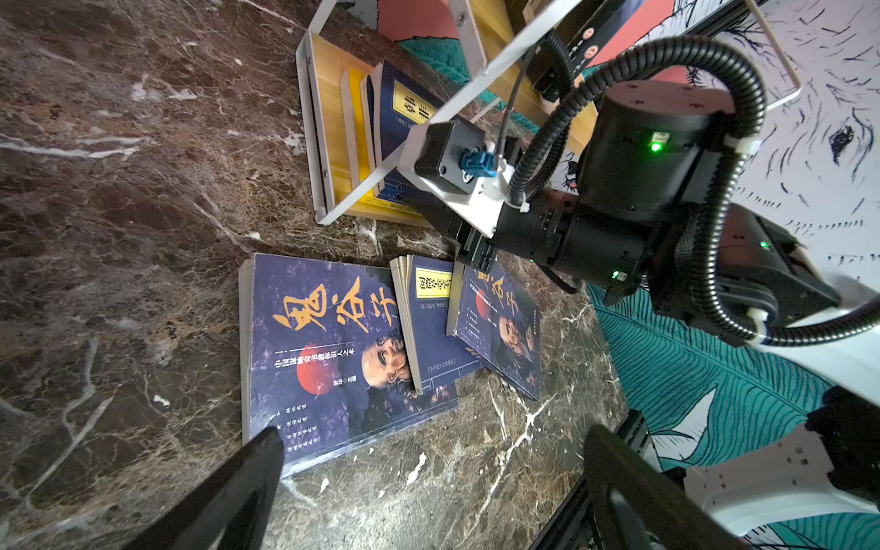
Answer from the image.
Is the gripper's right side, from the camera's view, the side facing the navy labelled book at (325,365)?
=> no
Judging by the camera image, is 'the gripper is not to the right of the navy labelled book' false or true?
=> false
